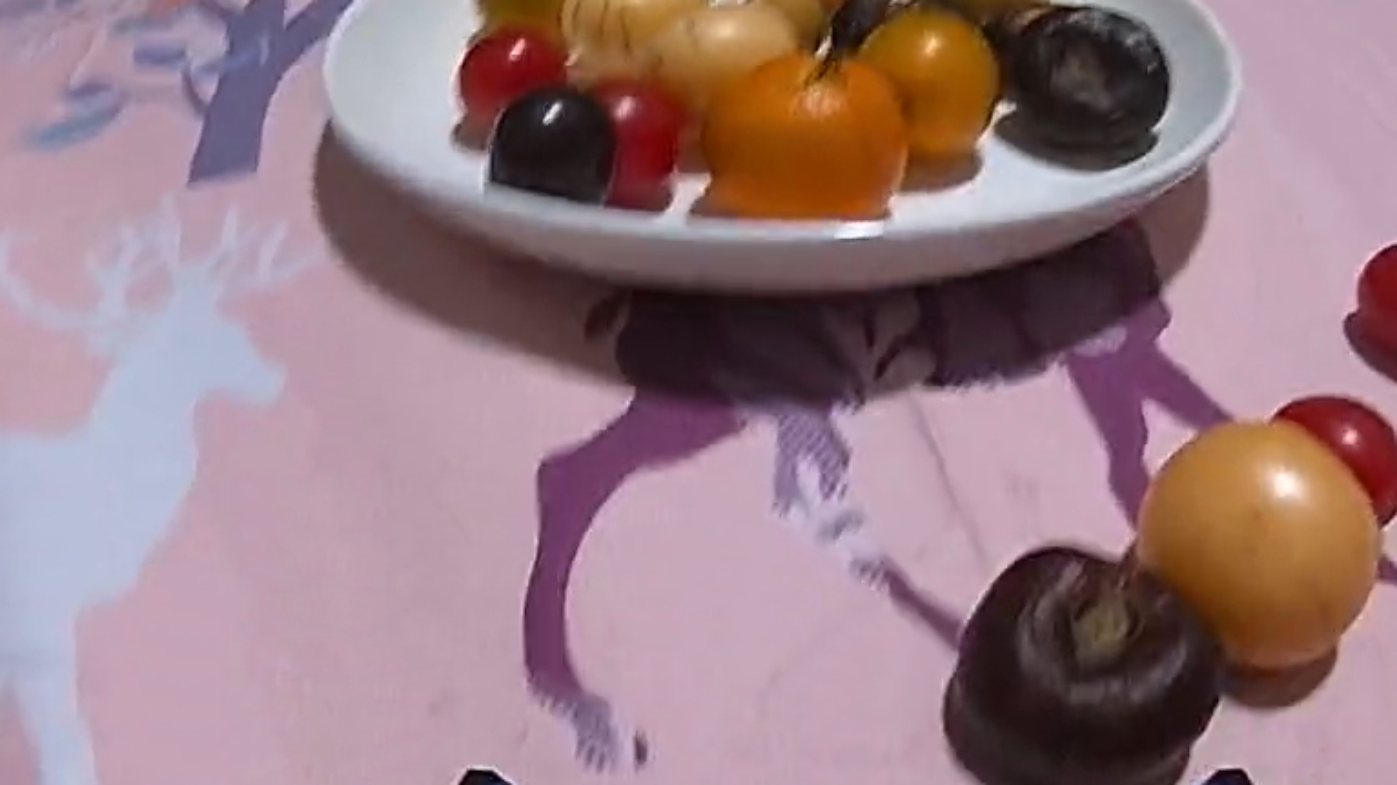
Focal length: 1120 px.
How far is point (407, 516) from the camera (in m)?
0.202
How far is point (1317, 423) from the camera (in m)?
0.207
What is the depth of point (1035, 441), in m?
0.228
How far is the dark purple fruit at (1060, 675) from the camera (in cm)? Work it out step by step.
True span ≈ 4.1 cm
Opposite edges: (964, 625), (1193, 745)
Span in the image = √((1193 - 964)² + (745 - 625)²) = 259 px
Depth = focal length × true span / span in the image = 1120 × 4.1 / 259 = 17.7 cm
